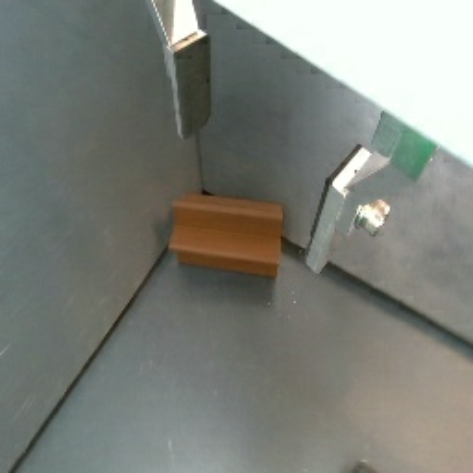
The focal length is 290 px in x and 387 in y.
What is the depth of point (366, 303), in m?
0.269
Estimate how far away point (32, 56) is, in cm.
22.8
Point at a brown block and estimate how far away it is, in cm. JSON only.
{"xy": [241, 235], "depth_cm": 26.6}
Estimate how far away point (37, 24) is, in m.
0.232
